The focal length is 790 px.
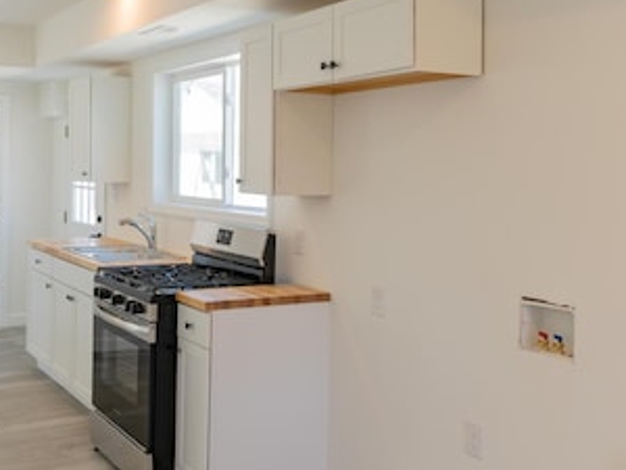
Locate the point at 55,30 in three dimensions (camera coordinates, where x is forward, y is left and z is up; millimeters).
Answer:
(5395, 1852, 1467)

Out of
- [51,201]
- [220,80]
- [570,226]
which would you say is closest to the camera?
[570,226]

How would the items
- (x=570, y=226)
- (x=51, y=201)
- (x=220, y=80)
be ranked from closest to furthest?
(x=570, y=226) → (x=220, y=80) → (x=51, y=201)

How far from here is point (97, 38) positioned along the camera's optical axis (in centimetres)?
472

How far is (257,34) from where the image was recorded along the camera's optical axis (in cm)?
353

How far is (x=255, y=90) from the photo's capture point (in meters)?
3.56

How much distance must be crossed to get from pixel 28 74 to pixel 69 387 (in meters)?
2.71

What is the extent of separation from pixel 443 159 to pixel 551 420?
98 cm

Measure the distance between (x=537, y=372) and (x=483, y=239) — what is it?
1.57 feet

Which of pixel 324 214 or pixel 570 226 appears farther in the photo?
pixel 324 214

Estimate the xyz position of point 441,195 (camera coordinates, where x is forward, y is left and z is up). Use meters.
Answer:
(3.08, -0.48, 0.16)

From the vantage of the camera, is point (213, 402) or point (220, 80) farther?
point (220, 80)

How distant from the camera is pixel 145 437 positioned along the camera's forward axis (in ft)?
11.8

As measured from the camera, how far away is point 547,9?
2631 millimetres

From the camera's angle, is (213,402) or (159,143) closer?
(213,402)

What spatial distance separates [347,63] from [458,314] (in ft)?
3.34

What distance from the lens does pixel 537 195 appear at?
272cm

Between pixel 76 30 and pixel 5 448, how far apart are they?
2.64 meters

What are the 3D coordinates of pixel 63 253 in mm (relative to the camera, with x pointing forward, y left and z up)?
(4939, 1597, -123)

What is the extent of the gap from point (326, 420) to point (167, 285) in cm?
95

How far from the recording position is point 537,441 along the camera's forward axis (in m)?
2.79

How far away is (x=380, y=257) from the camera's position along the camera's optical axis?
3.38 m

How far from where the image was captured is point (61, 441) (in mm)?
4246
